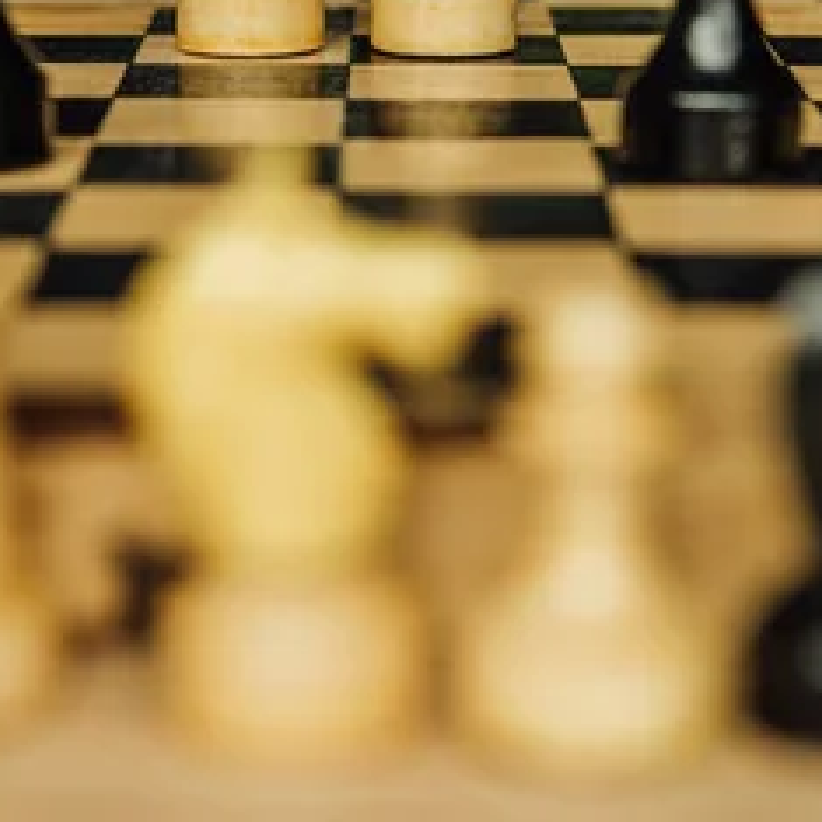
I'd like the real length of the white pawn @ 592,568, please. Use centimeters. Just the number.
5.3
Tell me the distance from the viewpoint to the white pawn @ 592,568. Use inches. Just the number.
19.2
